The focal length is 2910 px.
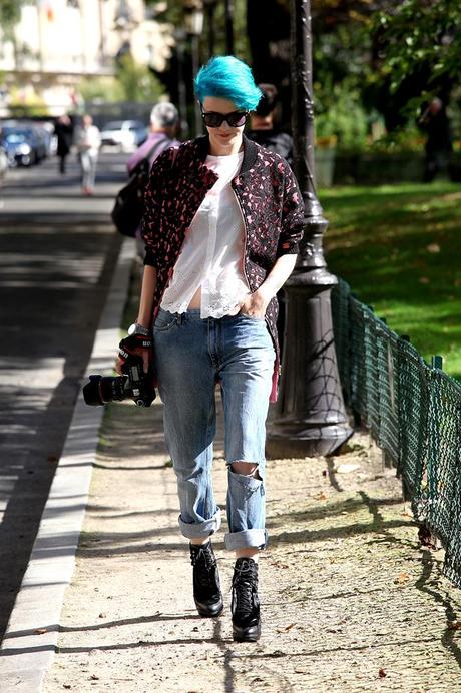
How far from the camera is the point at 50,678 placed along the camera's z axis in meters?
9.61

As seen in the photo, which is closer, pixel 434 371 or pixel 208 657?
pixel 208 657

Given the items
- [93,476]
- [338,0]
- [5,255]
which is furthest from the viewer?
[338,0]

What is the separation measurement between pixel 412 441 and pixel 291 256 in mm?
3048

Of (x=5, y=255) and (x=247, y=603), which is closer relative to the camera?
(x=247, y=603)

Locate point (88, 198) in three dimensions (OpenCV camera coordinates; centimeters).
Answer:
(-366, -382, 7506)

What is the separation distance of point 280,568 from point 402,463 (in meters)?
1.90

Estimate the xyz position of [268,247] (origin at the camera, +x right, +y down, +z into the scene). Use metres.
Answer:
(0.13, -0.34, 10.11)

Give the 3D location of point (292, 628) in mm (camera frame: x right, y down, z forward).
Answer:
(221, 1011, 10414)

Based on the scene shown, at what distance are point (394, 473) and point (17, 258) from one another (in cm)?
3118

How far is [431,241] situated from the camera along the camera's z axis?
35.8 metres

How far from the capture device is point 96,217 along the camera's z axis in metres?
62.4

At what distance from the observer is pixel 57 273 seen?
1614 inches

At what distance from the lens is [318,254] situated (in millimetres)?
16187

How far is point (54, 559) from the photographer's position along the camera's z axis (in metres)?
12.5

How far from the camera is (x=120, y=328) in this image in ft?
89.8

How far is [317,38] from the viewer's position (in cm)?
6606

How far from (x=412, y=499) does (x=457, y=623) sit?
287 cm

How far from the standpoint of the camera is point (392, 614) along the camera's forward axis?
10453 mm

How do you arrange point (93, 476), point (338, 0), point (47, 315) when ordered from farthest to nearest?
point (338, 0) → point (47, 315) → point (93, 476)

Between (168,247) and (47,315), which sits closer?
(168,247)

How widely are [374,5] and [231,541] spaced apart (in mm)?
52211

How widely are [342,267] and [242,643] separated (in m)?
23.5
